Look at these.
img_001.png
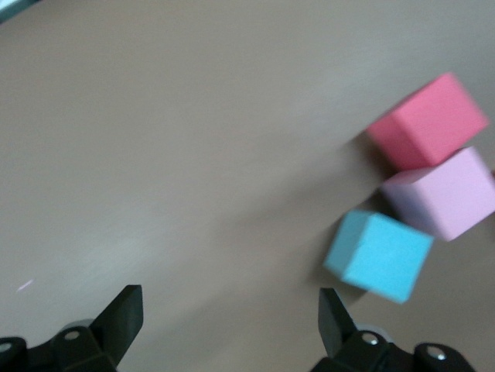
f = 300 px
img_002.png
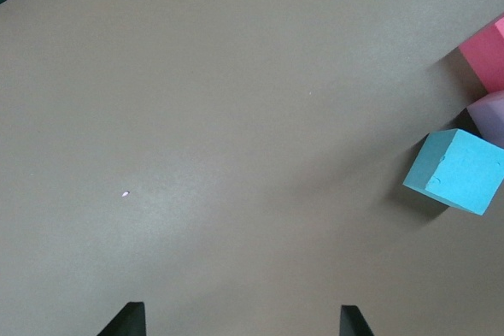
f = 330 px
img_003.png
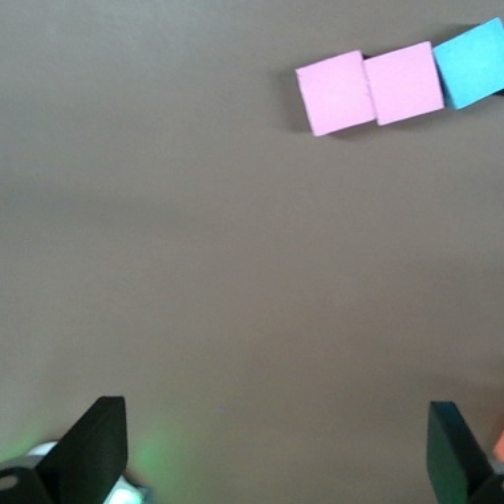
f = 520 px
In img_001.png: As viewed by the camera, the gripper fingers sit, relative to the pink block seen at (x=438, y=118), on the left.
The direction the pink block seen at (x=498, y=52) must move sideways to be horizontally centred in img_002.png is left.
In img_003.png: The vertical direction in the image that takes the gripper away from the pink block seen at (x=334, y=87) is down.
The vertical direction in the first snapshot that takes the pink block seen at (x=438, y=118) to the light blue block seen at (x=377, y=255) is down.
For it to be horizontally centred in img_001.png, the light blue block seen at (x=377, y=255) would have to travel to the left.
